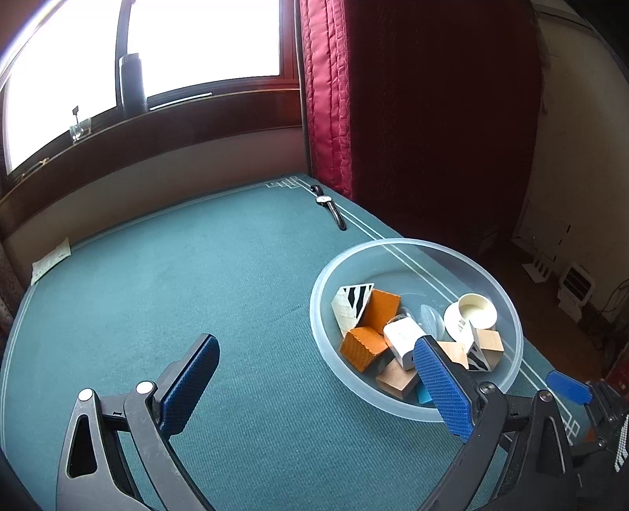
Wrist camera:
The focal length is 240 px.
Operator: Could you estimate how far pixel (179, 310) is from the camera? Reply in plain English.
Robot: The distance from the camera to pixel (179, 310) is 24.6cm.
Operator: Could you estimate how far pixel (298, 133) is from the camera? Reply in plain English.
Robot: The distance from the camera to pixel (298, 133) is 59.0cm.
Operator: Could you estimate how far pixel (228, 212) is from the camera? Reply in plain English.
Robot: The distance from the camera to pixel (228, 212) is 43.4cm.
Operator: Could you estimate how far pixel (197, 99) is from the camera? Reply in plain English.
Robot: The distance from the camera to pixel (197, 99) is 42.4cm.
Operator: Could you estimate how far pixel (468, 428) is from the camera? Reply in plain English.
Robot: The distance from the camera to pixel (468, 428) is 5.1cm.
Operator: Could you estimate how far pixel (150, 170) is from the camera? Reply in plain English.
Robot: The distance from the camera to pixel (150, 170) is 45.1cm.
